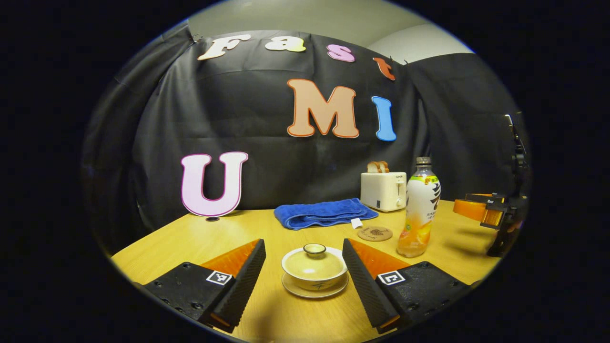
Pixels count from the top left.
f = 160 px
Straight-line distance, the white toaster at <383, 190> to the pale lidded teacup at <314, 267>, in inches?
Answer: About 18.4 in.
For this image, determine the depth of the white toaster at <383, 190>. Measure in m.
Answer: About 0.507 m.
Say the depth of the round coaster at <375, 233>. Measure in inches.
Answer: About 12.7 in.
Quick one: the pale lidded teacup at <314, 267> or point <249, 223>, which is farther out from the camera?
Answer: Point <249, 223>.
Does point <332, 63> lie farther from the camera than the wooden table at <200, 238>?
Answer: Yes.
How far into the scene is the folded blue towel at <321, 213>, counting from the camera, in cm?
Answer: About 46.6 cm.
